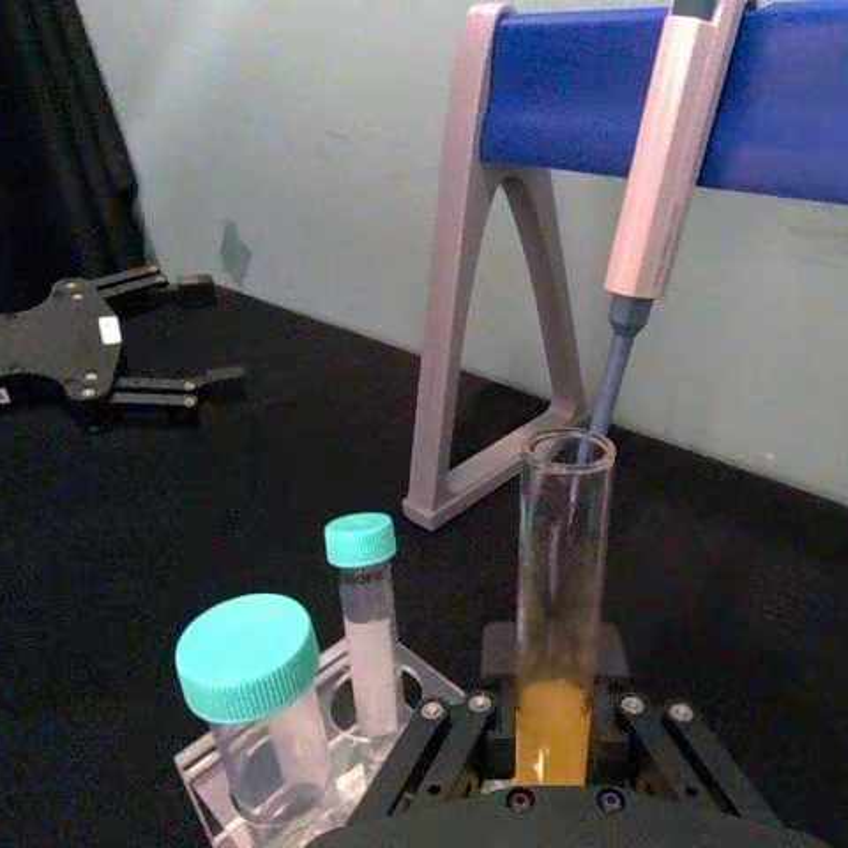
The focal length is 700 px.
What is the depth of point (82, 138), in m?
0.818
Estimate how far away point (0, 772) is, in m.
0.280
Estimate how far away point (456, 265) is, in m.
0.366
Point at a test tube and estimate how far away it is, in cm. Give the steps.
Pixel: (359, 539)
Opposite edges: (359, 515), (364, 735)
Size in the image = sqrt((364 - 359)^2 + (735 - 515)^2) = 220 px
Real size: about 7.3 cm
Distance from the camera = focal length * real size / size in the image = 700 * 7.3 / 220 = 23.2 cm
